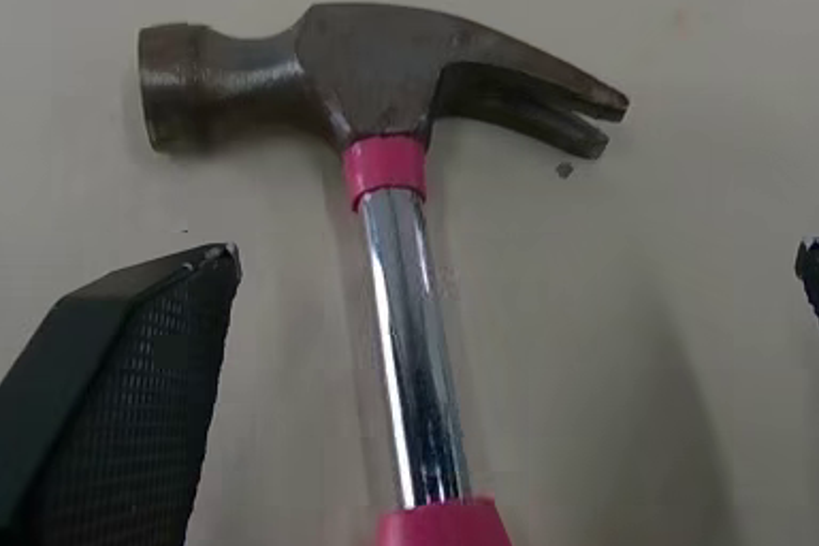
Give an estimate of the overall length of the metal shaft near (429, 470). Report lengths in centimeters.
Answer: 4.7
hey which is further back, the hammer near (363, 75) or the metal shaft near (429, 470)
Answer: hammer
